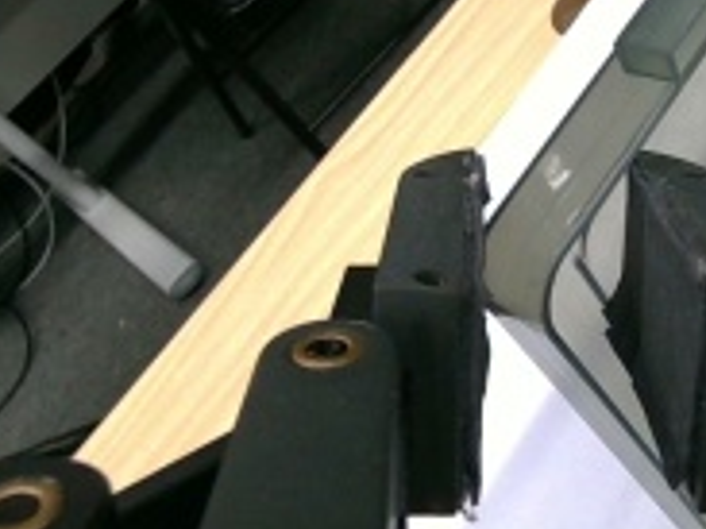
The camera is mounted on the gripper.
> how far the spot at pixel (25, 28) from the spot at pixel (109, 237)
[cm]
37.2
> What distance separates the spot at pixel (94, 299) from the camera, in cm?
152.8
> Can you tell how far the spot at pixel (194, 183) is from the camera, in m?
1.583
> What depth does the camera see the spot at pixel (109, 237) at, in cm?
156.8
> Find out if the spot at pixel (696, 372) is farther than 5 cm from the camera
yes
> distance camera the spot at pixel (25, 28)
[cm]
147.1
